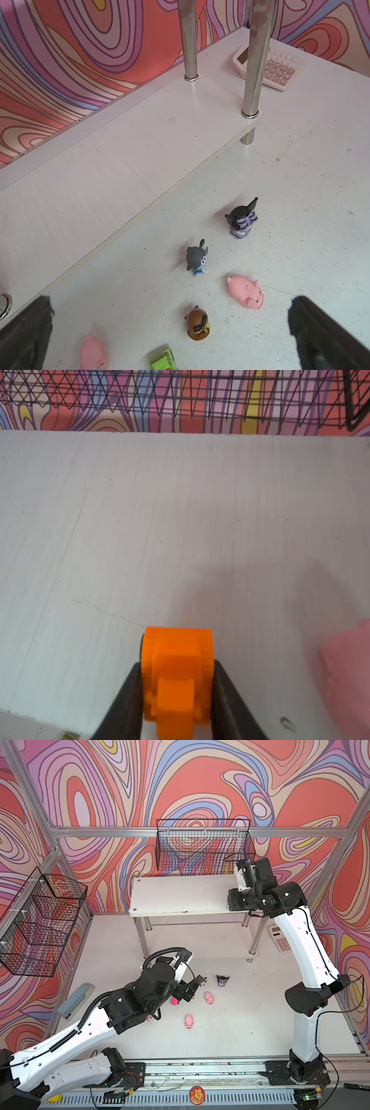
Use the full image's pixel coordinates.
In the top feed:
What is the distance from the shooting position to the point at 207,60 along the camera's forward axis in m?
0.666

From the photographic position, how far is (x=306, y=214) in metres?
0.404

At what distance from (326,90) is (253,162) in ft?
0.833

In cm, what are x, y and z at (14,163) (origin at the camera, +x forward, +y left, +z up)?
(52.4, 38.1, 4.5)

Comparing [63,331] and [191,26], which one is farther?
[191,26]

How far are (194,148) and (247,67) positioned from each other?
0.472 feet

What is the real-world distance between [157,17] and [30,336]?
677 mm

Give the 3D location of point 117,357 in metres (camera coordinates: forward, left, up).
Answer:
(0.322, 0.088, -0.206)

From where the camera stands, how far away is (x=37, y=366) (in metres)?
0.085

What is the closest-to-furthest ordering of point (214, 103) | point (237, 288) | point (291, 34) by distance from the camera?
point (237, 288)
point (214, 103)
point (291, 34)

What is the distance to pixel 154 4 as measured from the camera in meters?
0.572

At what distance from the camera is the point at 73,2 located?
468 millimetres

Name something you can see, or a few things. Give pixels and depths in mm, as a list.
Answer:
- table [350, 223]: 390 mm

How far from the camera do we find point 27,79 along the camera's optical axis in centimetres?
48.9

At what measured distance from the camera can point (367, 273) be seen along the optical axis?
0.353 meters

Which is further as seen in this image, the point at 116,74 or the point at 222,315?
the point at 116,74

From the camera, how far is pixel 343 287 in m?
0.346

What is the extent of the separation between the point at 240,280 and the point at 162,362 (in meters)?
0.131
